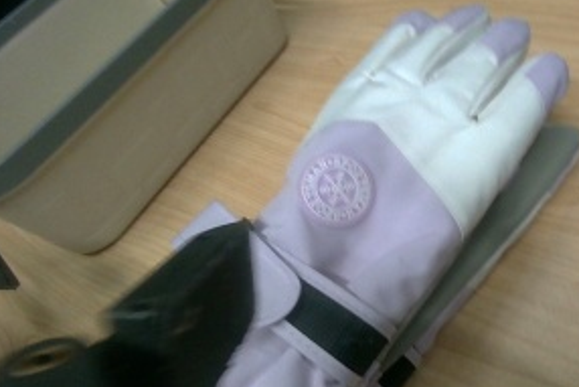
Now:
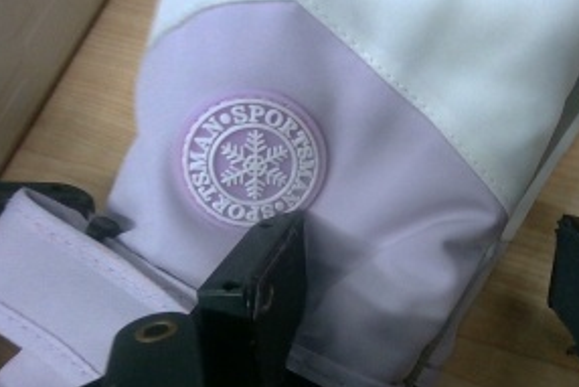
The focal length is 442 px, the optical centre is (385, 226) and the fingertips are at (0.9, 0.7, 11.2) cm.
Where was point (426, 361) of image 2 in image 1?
[413, 341]
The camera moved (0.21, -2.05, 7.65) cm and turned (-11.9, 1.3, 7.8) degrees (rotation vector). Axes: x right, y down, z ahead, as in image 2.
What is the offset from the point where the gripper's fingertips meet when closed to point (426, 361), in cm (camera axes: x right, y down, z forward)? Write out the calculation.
Same point in image 1: (413, 341)
Lens distortion: small
Corrected for the turn = (413, 341) rotated by (11.9, -1.3, -7.8) degrees = (411, 243)
Disparity in y = 243 - 361 = -118 px
Pixels from centre = 243 - 226 = 17 px
Depth = (focal length × move down - pixels from centre × move ahead) / disparity = (442 × (-2.05) - 17 × 7.65) / (-118) = (-906.1 - 130.05) / (-118) = -1036.15 / (-118) = 8.8 cm
Right of the camera = (x - centre x) × depth / focal length = (426 - 385) × 8.8 / 442 = 0.8 cm
Down from the camera = (y - centre y) × depth / focal length = (361 - 226) × 8.8 / 442 = 2.7 cm
From the fingertips = (right, down, depth) - fingertips = (0.8, 2.7, 8.8) - (0.9, 0.7, 11.2) = (-0.1, 2.0, -2.4) cm
Between the fingers? maybe
